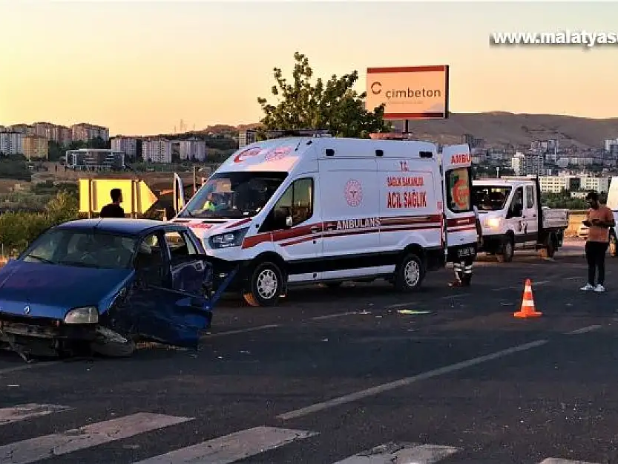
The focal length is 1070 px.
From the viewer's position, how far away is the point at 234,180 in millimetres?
18116

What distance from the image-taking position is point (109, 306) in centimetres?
1130

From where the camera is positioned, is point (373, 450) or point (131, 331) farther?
point (131, 331)

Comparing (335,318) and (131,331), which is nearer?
(131,331)

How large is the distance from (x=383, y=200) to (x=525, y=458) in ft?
39.9

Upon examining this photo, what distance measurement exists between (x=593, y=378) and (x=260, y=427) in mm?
4032

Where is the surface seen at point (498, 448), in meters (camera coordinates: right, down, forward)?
(1.36, 1.56, 7.64)

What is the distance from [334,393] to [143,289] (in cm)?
310

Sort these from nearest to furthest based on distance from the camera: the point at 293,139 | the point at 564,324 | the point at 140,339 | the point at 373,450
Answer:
1. the point at 373,450
2. the point at 140,339
3. the point at 564,324
4. the point at 293,139

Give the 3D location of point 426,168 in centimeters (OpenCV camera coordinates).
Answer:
(227, -123, 2048)

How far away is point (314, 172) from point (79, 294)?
7403 mm

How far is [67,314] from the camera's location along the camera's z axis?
11.1 m

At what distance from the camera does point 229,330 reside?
1424 cm

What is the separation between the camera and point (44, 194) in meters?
77.7

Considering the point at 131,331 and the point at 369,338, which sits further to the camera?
the point at 369,338

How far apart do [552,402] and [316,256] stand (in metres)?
8.93

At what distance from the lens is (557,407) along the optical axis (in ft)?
30.1

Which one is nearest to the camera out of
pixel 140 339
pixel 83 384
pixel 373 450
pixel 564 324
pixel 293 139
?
pixel 373 450

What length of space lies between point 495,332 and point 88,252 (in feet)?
18.0

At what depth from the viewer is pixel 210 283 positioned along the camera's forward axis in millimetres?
13459

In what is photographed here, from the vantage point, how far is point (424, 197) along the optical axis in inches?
800

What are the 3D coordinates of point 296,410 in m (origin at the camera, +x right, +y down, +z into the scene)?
(-0.11, 1.50, 8.99)

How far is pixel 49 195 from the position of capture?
3009 inches
